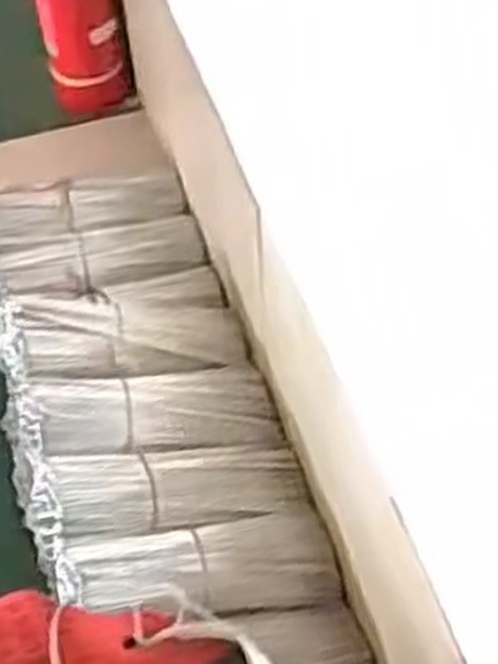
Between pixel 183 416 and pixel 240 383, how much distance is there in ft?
0.294

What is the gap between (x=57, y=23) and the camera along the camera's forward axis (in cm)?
167.4

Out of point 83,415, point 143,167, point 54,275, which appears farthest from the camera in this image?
point 143,167

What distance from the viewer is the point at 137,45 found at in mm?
1685

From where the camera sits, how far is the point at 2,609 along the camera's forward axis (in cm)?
42.3

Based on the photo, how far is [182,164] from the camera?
1.678 metres

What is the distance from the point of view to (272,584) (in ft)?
3.989

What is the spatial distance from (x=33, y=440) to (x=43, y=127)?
2.374 ft

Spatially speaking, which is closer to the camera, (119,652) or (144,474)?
(119,652)

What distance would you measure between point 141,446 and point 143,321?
0.195 metres

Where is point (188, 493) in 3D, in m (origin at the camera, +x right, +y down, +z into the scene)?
(-0.071, 0.189, 1.258)

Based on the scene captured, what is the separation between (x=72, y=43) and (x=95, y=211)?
30.3 centimetres

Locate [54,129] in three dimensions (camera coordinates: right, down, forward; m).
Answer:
(-0.322, -0.333, 1.798)

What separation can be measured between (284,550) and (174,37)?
841 mm

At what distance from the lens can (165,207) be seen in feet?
5.333

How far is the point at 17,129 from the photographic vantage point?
5.905 ft

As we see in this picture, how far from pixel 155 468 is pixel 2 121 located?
811 millimetres

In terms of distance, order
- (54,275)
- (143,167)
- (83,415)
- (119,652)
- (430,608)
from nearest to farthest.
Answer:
1. (119,652)
2. (430,608)
3. (83,415)
4. (54,275)
5. (143,167)

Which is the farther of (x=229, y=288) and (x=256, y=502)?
(x=229, y=288)

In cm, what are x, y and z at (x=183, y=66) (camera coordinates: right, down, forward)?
(-10.2, -40.7, 169.3)

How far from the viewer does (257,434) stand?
4.367 feet

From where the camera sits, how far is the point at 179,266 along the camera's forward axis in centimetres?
154.6

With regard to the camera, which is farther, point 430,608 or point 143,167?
point 143,167
